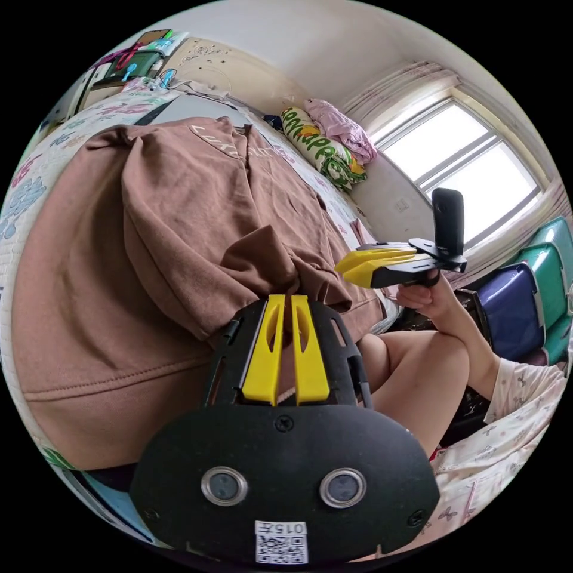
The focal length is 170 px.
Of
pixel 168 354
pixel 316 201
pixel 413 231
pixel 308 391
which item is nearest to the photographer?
pixel 308 391

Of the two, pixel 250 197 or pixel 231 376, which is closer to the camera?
pixel 231 376

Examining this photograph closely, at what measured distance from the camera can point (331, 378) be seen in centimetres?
6.6

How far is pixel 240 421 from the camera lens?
1.78 inches

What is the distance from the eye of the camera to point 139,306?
0.104 metres

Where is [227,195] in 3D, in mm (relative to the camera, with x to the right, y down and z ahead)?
(-95, -147, 221)

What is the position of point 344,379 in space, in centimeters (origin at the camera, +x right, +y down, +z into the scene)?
(2.4, 3.8, 6.5)

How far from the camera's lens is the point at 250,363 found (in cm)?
7.4

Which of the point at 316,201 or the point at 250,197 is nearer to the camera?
the point at 250,197

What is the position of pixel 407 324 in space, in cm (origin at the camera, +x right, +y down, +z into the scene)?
(64.1, 17.9, 76.9)

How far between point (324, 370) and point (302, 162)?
1288mm

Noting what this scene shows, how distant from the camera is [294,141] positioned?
46.51 inches

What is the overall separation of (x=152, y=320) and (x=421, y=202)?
6.018ft

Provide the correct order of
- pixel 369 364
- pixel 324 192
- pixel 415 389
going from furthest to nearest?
pixel 324 192
pixel 369 364
pixel 415 389

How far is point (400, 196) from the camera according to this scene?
1.219 meters

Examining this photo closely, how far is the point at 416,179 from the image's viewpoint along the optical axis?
3.999 ft

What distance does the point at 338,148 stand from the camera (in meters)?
1.032

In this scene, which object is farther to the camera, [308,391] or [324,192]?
[324,192]

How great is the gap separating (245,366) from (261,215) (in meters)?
0.249

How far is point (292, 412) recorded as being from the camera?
49mm

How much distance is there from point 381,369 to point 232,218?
40.5 cm

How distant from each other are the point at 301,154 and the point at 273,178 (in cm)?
123.5

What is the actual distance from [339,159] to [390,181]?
22.70 inches
